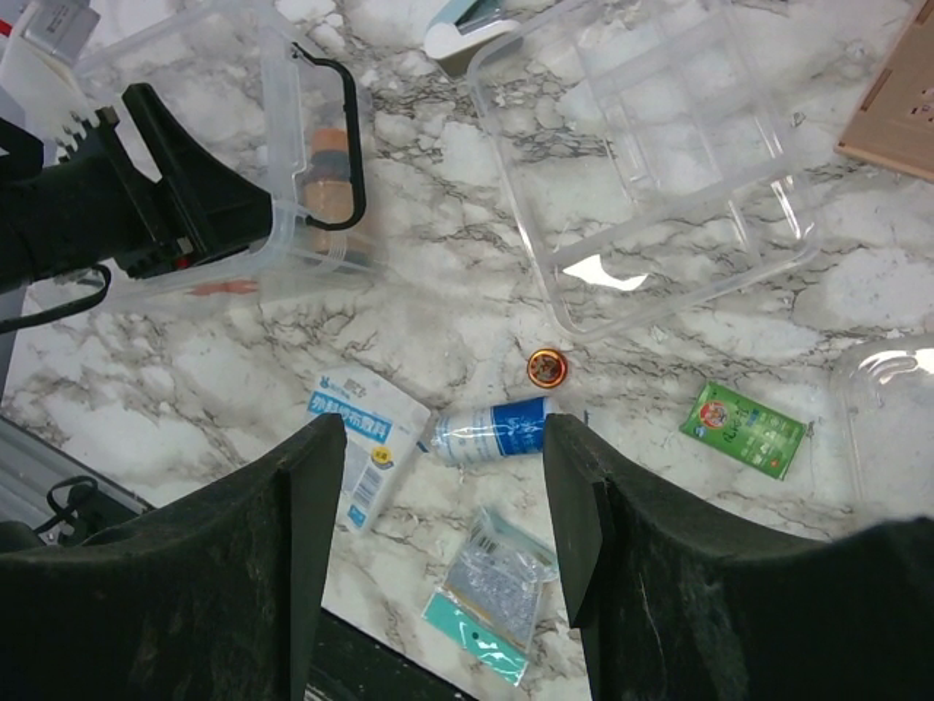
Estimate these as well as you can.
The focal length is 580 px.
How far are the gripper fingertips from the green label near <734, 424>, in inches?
Approximately 8.9 inches.
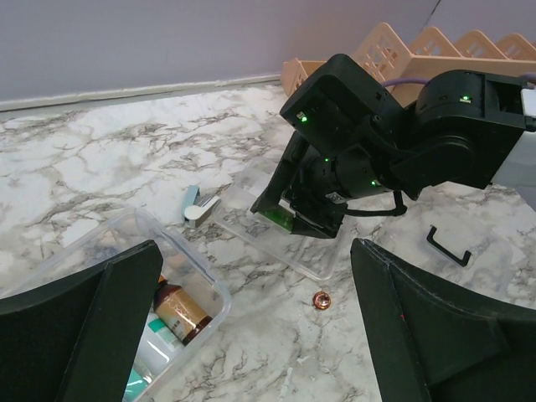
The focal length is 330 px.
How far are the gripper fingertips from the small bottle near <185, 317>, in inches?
Approximately 11.1 inches.
